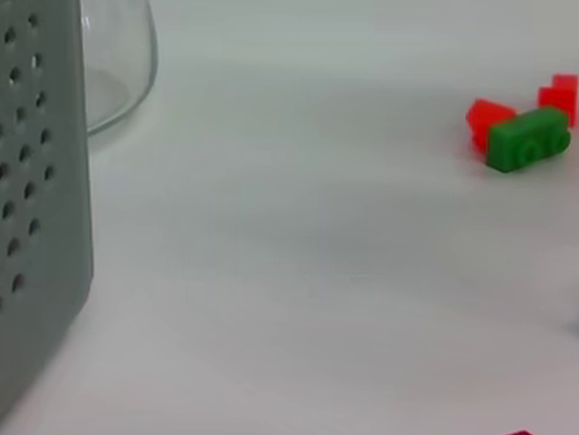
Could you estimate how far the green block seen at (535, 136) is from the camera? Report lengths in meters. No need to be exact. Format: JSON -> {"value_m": 0.37}
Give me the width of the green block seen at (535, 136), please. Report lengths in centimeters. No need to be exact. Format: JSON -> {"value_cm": 2}
